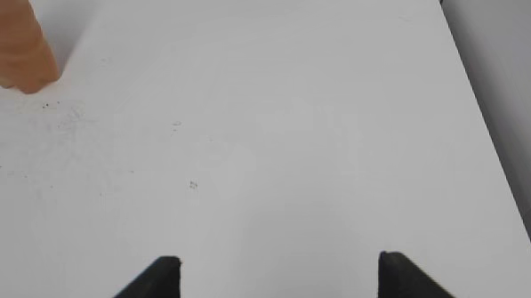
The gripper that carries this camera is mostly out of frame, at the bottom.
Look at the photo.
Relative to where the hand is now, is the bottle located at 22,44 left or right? Left
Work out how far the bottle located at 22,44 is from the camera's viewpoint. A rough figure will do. 431 mm
